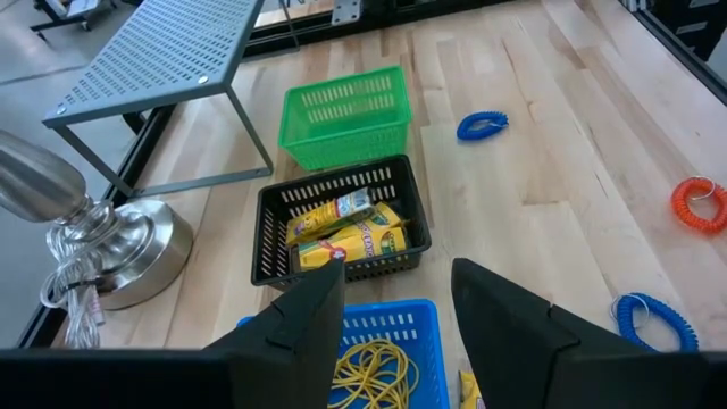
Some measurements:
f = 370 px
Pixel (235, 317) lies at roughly 352 mm from the camera.
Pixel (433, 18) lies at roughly 627 mm from the camera.
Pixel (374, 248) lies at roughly 332 mm from the camera.
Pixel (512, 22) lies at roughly 570 mm from the camera.
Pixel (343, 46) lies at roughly 635 mm from the camera.
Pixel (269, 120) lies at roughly 543 mm from the camera.
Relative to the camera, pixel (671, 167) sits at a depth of 354 mm.
